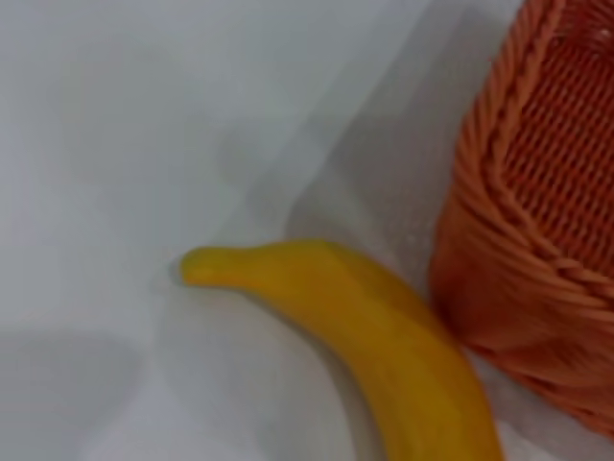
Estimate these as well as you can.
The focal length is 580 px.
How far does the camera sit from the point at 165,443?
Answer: Somewhere near 8.2in.
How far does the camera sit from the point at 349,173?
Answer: Somewhere near 10.6in.
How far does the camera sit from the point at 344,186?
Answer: Somewhere near 10.3in.
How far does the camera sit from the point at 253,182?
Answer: Somewhere near 10.0in.
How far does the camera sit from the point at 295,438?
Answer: Somewhere near 8.6in.
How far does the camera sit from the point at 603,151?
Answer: Somewhere near 11.3in.
